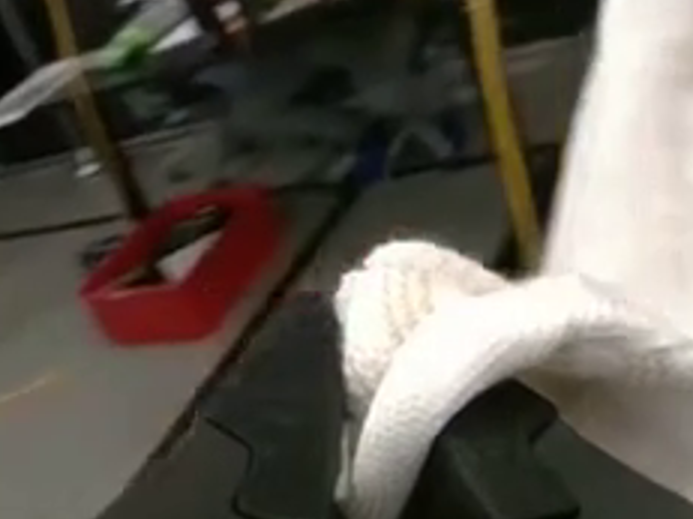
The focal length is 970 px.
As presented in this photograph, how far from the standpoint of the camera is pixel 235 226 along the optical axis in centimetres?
319.9

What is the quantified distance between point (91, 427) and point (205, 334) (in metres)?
0.440

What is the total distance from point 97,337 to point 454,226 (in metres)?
1.229

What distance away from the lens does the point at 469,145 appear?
10.800 feet

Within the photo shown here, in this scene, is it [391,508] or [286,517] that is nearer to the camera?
[286,517]

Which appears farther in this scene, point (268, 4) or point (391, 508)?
point (268, 4)

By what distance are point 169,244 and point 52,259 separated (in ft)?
3.047

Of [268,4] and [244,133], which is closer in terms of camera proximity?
[268,4]

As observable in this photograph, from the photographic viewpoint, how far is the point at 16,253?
4.202m

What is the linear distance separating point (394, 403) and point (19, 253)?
4357 mm

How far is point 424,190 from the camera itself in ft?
10.822

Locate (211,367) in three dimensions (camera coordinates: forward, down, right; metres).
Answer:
(2.775, 0.303, -0.390)

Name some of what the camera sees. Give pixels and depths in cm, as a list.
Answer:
- towel (439, 340): 8.5 cm

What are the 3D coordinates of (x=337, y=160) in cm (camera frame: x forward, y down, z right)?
(355.7, -36.6, -4.1)

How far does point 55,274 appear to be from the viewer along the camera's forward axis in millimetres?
3832

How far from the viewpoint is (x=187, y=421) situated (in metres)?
2.588

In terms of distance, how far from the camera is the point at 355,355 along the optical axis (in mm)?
87

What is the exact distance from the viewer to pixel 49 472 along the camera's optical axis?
8.525 feet
